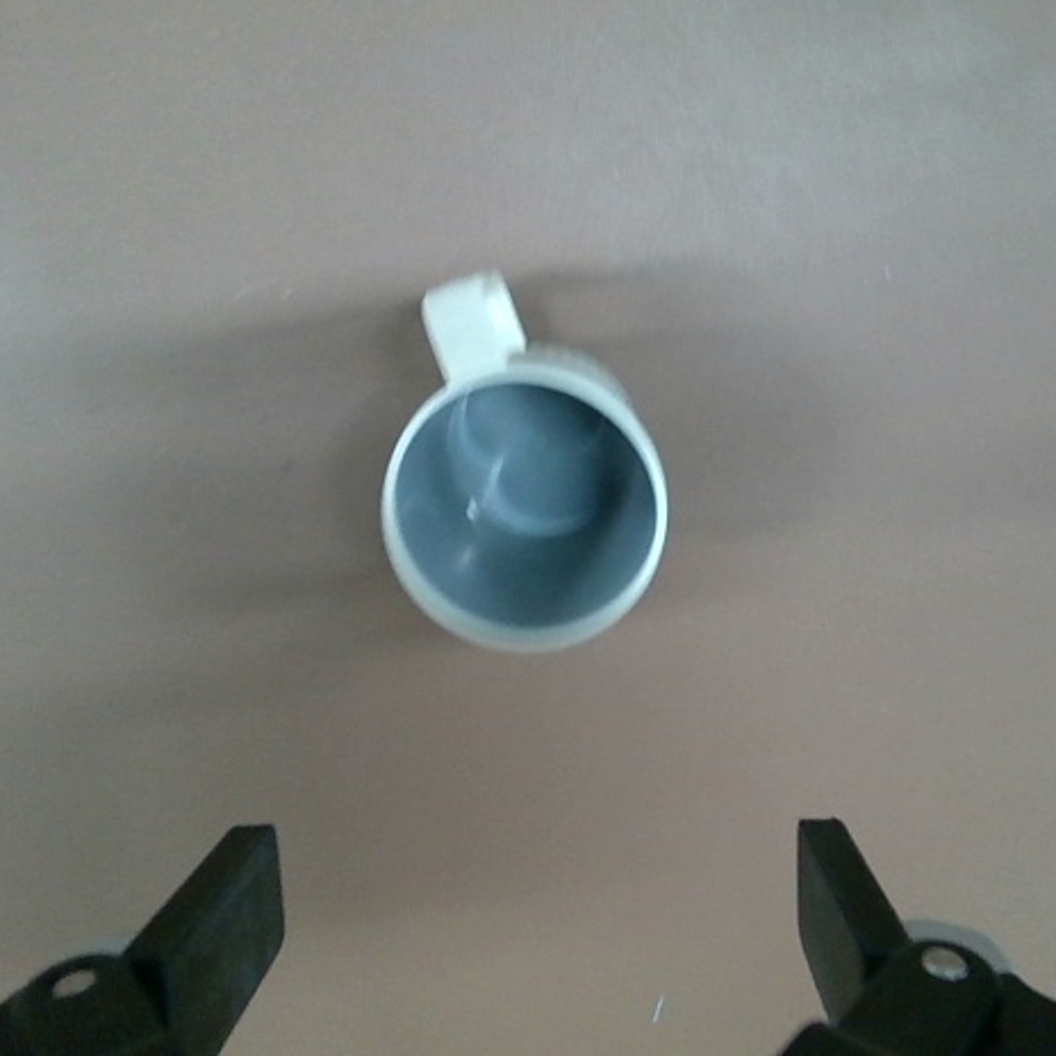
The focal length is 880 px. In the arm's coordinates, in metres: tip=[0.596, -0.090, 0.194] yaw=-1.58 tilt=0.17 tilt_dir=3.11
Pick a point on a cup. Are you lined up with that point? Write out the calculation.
Cup: pixel (526, 499)
Where the gripper would land: (561, 612)
Gap right in the image: about -0.017 m
Gap up in the image: about 0.009 m
Image right, in the arm's axes = (cos(yaw), sin(yaw)) = (cos(-1.58), sin(-1.58)) = (-0.009, -1.000)
Image up, in the arm's axes = (-sin(yaw), cos(yaw)) = (1.000, -0.009)
Move = gap right * image right + gap up * image up = -0.017 * (-0.009, -1.000) + 0.009 * (1.000, -0.009) = (0.009, 0.017) m
Goal = tip + move = (0.596, -0.090) + (0.009, 0.017) = (0.605, -0.073) m
Length of the move = sqrt(0.009^2 + 0.017^2) = 0.019 m
Lined up (within 0.02 m)? 0.019 < 0.02, so yes
